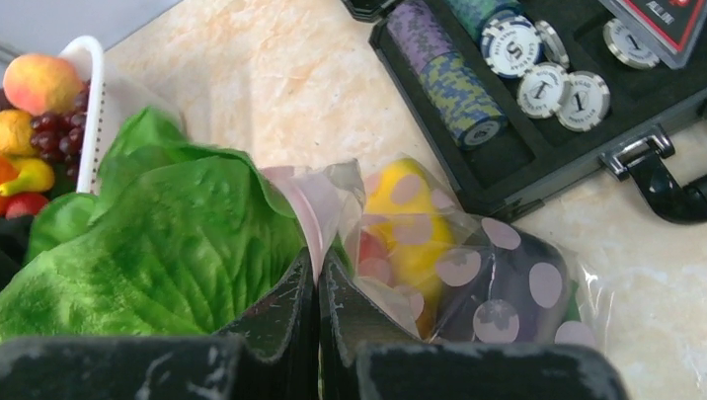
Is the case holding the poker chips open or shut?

Open

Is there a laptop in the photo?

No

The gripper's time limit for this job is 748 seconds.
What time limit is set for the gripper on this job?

The time limit is 748 seconds.

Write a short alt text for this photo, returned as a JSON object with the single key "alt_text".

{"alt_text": "A gripper at a polka-dot plastic bag, beside a green leafy item, a basket of fruit and a case of poker chips"}

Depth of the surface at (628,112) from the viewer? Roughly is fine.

11 inches.

